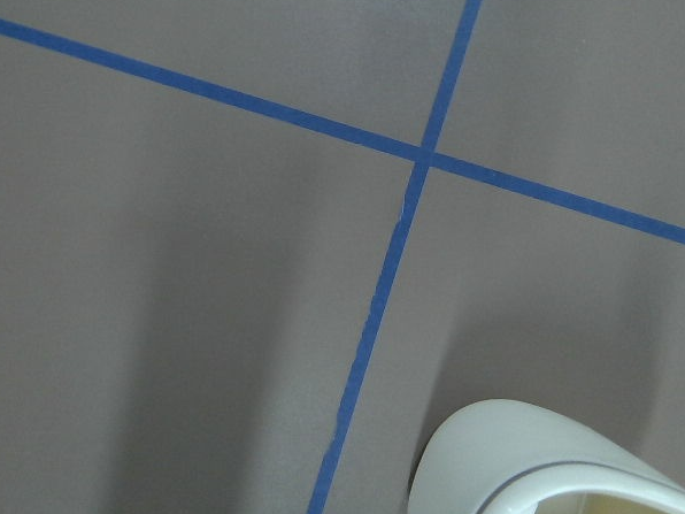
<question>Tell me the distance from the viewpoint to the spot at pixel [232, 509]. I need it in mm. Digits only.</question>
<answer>355</answer>
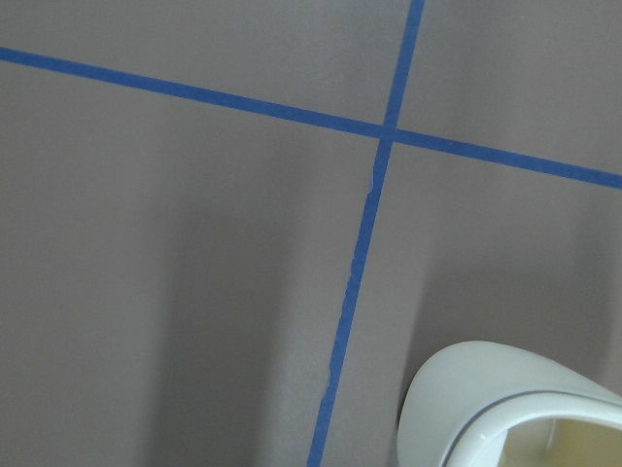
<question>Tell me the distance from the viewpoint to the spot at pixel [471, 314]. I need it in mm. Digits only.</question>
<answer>338</answer>
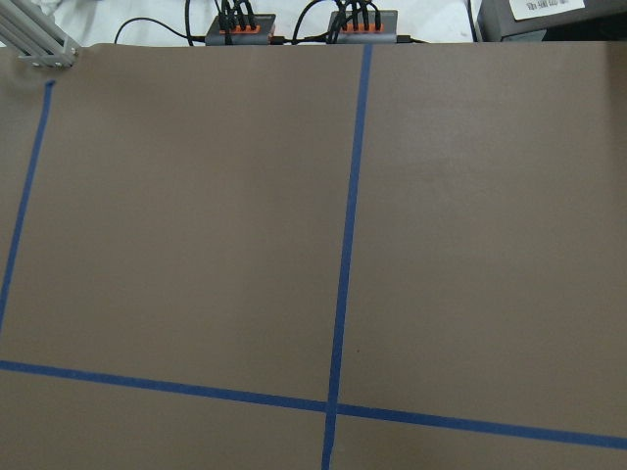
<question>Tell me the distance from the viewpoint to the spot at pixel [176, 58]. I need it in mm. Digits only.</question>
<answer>558</answer>
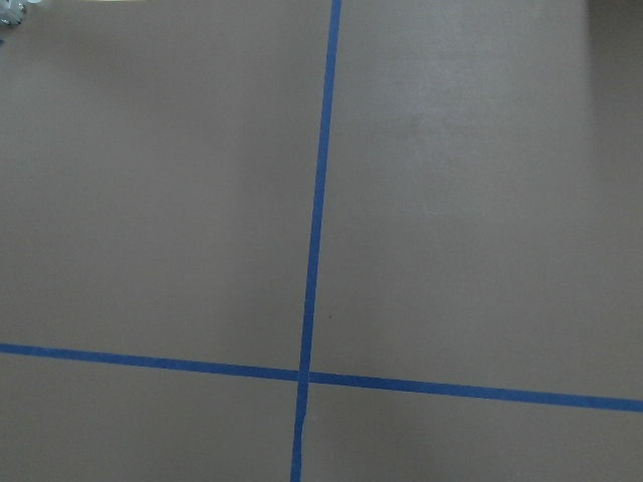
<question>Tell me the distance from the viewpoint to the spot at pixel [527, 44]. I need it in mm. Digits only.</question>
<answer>460</answer>
